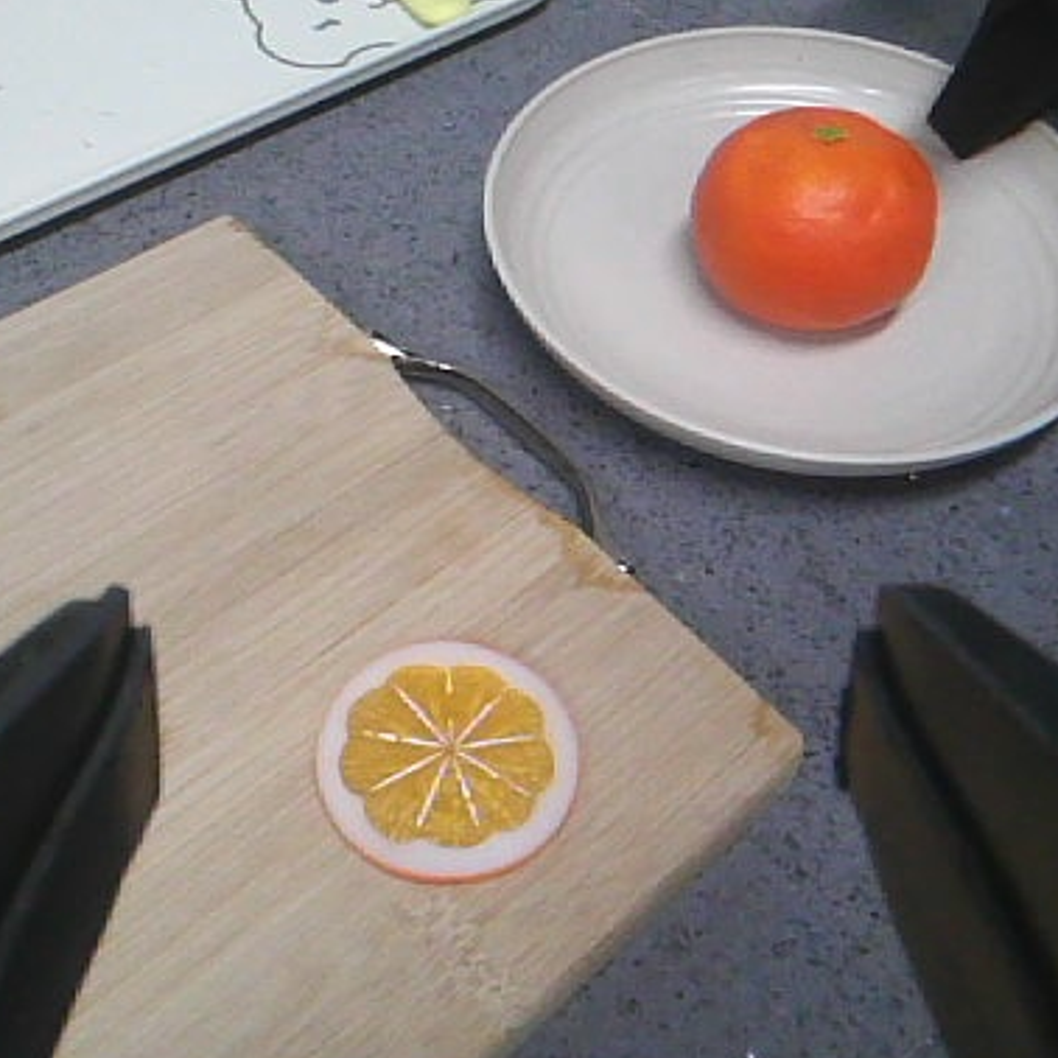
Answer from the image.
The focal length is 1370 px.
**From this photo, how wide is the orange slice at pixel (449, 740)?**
About 0.058 m

